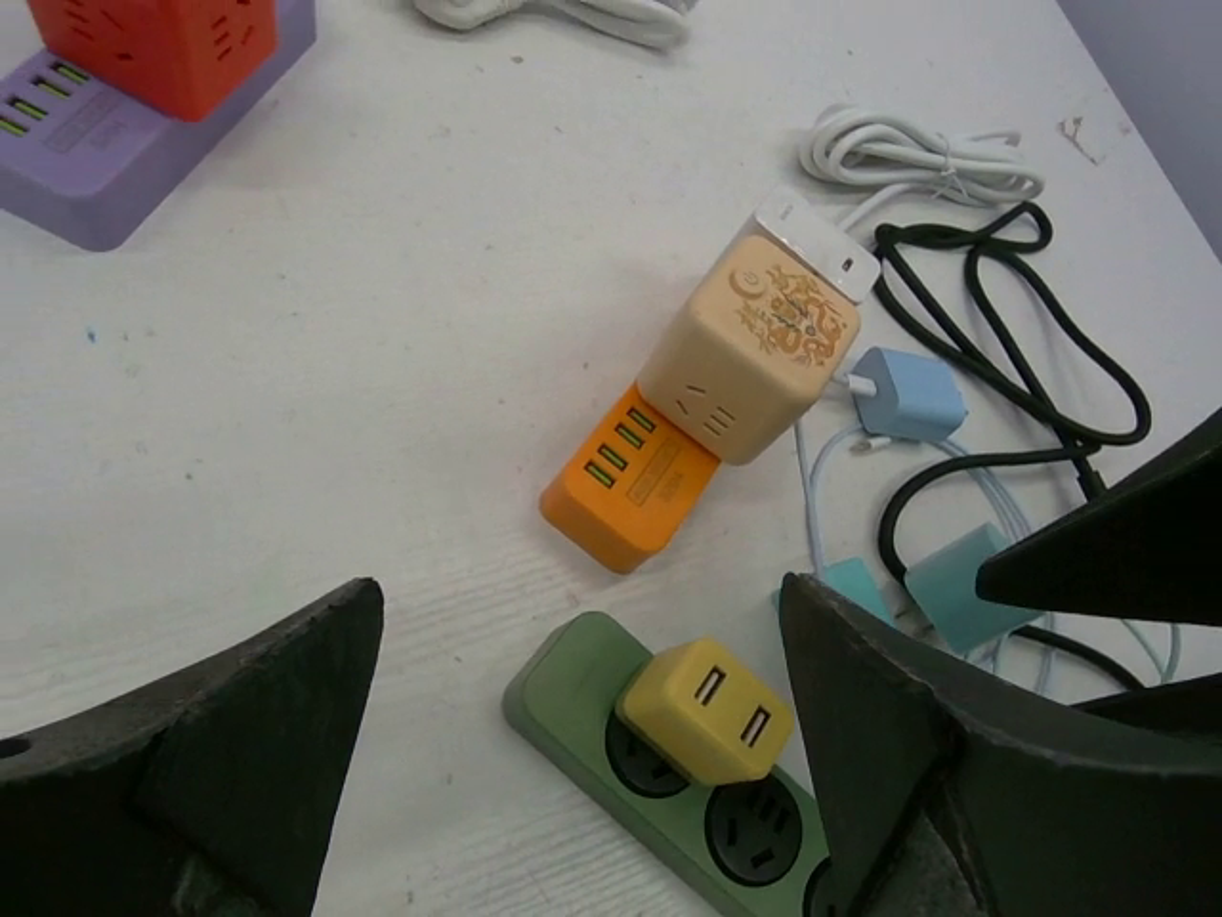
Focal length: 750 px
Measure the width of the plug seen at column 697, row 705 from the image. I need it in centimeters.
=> About 4.7 centimeters.
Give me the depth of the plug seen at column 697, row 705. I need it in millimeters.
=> Roughly 213 millimeters from the viewpoint.
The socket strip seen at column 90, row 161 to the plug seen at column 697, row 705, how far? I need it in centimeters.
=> Looks like 27.5 centimeters.
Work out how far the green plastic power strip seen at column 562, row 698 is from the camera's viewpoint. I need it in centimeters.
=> 24.6 centimeters or so.
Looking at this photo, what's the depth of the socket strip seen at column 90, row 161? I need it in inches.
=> Roughly 10.1 inches from the viewpoint.
